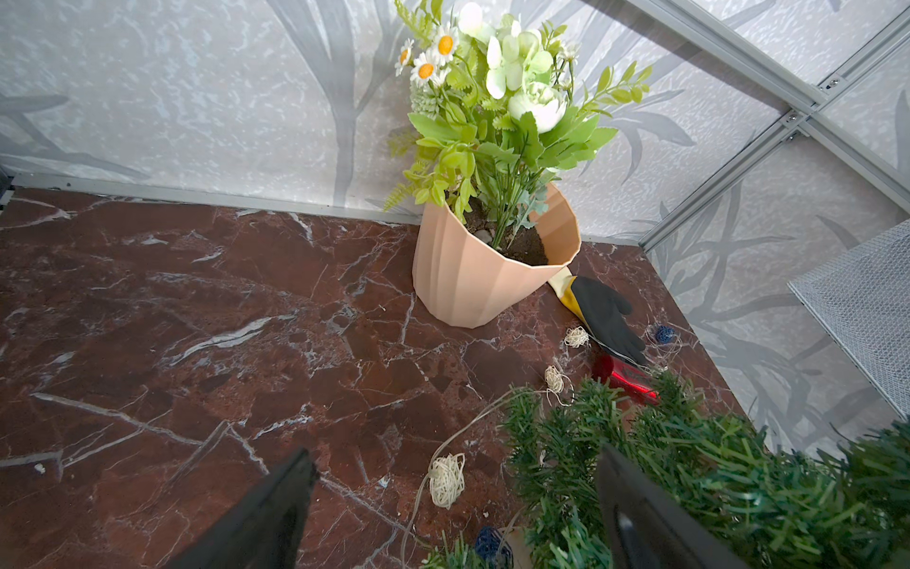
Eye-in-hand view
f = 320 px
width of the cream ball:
41 millimeters
